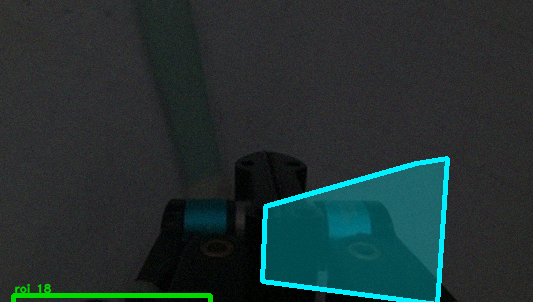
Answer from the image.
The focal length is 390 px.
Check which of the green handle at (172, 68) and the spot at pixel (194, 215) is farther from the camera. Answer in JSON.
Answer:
{"value": "green handle at (172, 68)"}
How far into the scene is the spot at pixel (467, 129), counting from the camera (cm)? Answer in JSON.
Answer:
{"value_cm": 13.3}
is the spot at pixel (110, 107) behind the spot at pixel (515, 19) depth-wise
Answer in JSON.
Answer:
{"value": false}
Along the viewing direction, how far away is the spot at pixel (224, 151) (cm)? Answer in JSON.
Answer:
{"value_cm": 12.0}
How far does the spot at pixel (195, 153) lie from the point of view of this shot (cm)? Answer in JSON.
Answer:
{"value_cm": 11.7}
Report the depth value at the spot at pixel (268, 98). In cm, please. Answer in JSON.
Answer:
{"value_cm": 13.0}
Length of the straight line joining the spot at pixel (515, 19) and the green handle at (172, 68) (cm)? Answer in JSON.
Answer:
{"value_cm": 12.7}
